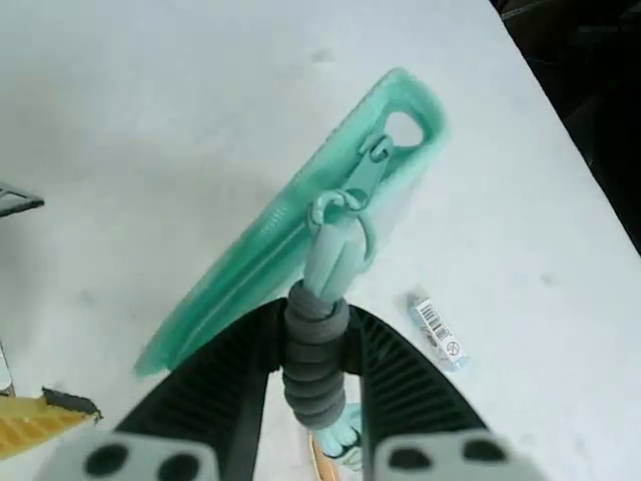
(1) How much farther away does pixel column 596, row 290 sit than the white table at column 151, row 110?
Options: 10.0cm | 32.4cm | 18.0cm | 5.6cm
Solution: 5.6cm
(2) How much farther away does pixel column 496, row 35 sit than pixel column 362, row 322?
Options: 9.4cm | 20.6cm | 30.6cm | 13.9cm
Solution: 30.6cm
(3) How much farther away does pixel column 478, row 85 sit than pixel column 509, row 419?
Options: 18.4cm | 3.7cm | 6.4cm | 10.8cm
Solution: 6.4cm
(4) how about pixel column 205, row 21, is it farther than 60cm from the camera
Options: No | Yes
Solution: No
(5) Guess how far pixel column 182, row 430 is from the lens.
Options: 49.7cm | 8.0cm | 27.0cm | 14.7cm
Solution: 8.0cm
(6) Find the distance between the white table at column 151, row 110 and pixel column 205, row 21.
Options: 5.3cm | 8.9cm
Solution: 8.9cm
